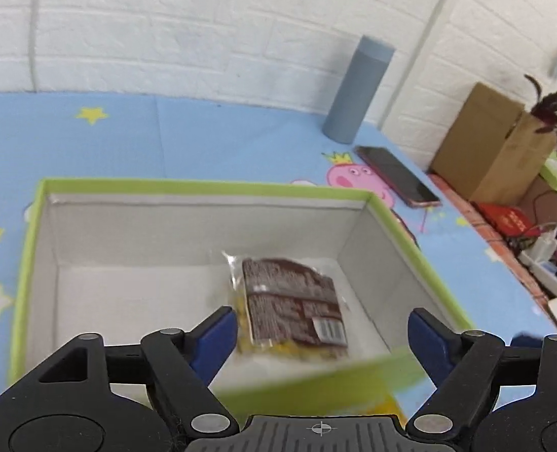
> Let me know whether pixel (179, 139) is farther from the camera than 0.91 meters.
No
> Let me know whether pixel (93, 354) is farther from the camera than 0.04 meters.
Yes
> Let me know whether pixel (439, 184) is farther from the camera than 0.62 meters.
Yes
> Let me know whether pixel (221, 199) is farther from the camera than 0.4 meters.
No
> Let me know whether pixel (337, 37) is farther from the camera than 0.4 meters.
Yes
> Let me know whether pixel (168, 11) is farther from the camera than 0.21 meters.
Yes
